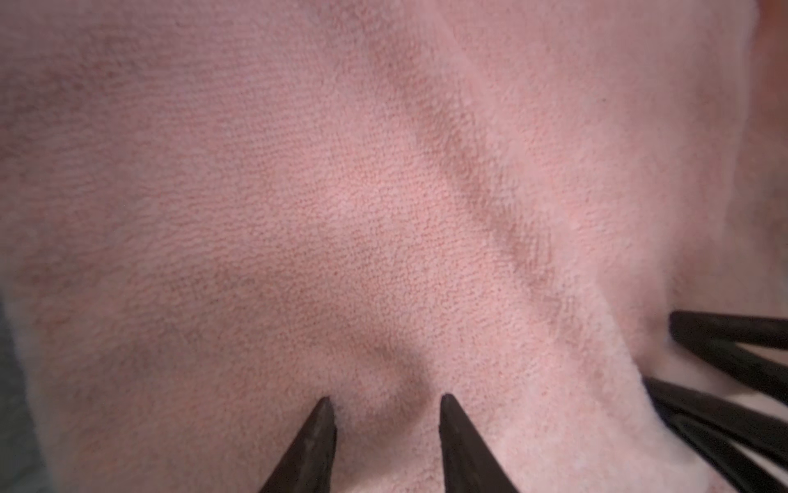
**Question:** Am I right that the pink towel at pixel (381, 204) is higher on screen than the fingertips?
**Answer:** yes

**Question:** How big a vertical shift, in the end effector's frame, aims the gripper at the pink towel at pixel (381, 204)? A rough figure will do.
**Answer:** 0.06 meters up

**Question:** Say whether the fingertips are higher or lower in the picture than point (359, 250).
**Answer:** lower

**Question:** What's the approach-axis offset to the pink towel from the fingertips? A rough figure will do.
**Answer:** 0.03 meters

